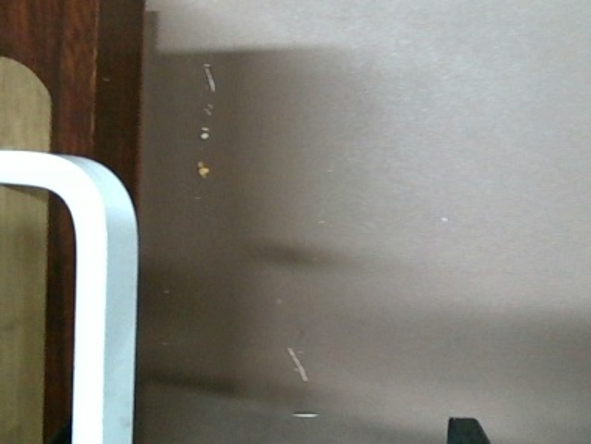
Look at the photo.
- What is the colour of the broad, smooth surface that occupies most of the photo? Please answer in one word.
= Grey
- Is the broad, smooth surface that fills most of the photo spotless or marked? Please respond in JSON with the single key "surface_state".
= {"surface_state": "marked"}
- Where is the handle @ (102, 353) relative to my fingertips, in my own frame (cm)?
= 3.6 left / 3.4 up / 3.5 back
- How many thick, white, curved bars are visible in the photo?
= There is one thick, white, curved bar visible.
